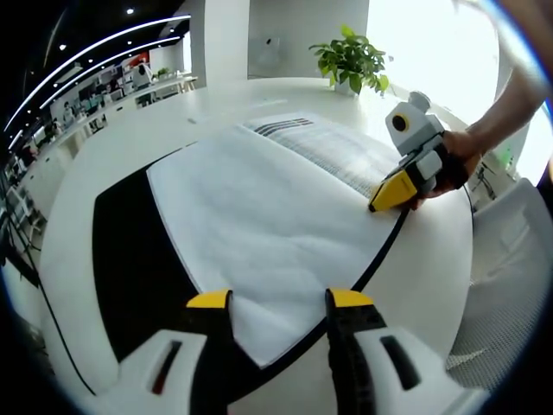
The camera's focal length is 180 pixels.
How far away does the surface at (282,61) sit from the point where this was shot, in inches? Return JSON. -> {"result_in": 91}
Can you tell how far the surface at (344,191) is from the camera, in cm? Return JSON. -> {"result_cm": 19}
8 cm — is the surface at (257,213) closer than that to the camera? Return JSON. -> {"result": false}
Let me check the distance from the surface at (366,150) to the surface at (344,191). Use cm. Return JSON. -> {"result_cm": 13}
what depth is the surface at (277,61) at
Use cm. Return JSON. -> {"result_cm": 237}
